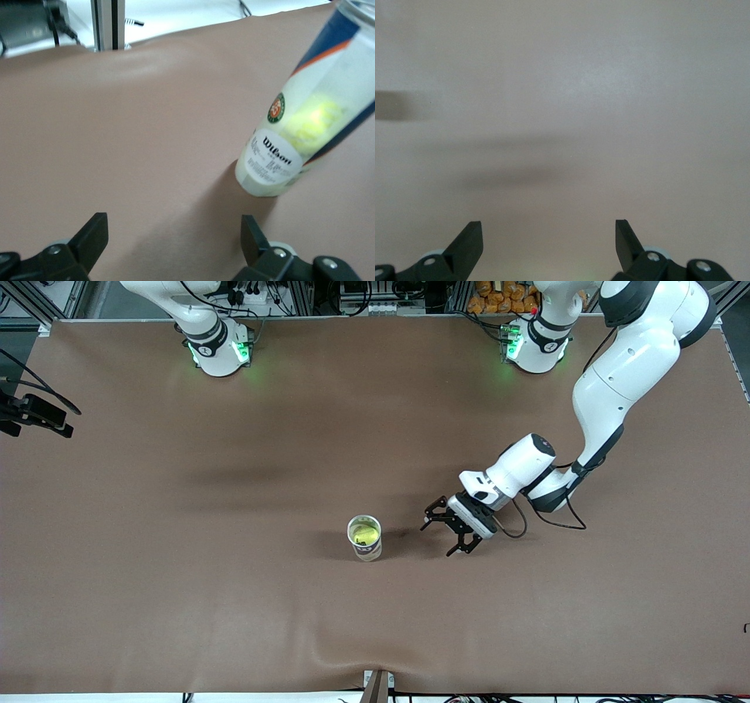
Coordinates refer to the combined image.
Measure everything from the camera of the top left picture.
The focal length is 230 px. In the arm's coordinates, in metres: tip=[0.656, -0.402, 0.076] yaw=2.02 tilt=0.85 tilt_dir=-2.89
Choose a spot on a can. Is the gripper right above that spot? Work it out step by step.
Can: at (304, 134)
Where the gripper would land: (162, 258)
Gap right in the image ≈ 0.106 m
Gap up in the image ≈ 0.074 m
Image right, in the arm's axes = (cos(yaw), sin(yaw)) = (cos(2.02), sin(2.02)) = (-0.434, 0.901)
Image up, in the arm's axes = (-sin(yaw), cos(yaw)) = (-0.901, -0.434)
Move = gap right * image right + gap up * image up = 0.106 * (-0.434, 0.901) + 0.074 * (-0.901, -0.434) = (-0.113, 0.063) m
New position = tip + move = (0.656, -0.402) + (-0.113, 0.063) = (0.543, -0.339) m
Length of the move = sqrt((-0.113)^2 + 0.063^2) = 0.129 m
Lined up (within 0.02 m)? 0.129 >= 0.02, so no
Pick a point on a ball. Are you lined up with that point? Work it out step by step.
Ball: at (314, 119)
Where the gripper would land: (162, 258)
Gap right in the image ≈ 0.105 m
Gap up in the image ≈ 0.076 m
Image right, in the arm's axes = (cos(yaw), sin(yaw)) = (cos(2.02), sin(2.02)) = (-0.434, 0.901)
Image up, in the arm's axes = (-sin(yaw), cos(yaw)) = (-0.901, -0.434)
Move = gap right * image right + gap up * image up = 0.105 * (-0.434, 0.901) + 0.076 * (-0.901, -0.434) = (-0.114, 0.062) m
New position = tip + move = (0.656, -0.402) + (-0.114, 0.062) = (0.542, -0.340) m
Length of the move = sqrt((-0.114)^2 + 0.062^2) = 0.130 m
Lined up (within 0.02 m)? 0.130 >= 0.02, so no
